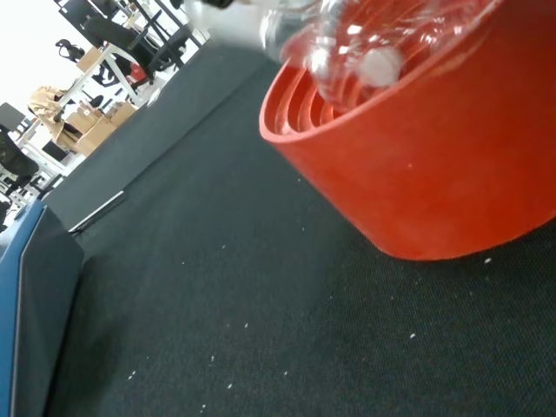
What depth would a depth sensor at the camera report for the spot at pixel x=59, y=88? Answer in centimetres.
446.7
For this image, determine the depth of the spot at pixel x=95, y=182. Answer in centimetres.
61.2
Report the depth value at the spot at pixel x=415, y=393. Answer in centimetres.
12.1
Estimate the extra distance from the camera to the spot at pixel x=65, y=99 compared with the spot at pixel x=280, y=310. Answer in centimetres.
416.3
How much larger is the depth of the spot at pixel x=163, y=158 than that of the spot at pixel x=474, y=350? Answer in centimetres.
33.3
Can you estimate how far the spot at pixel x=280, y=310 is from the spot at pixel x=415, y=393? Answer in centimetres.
6.7
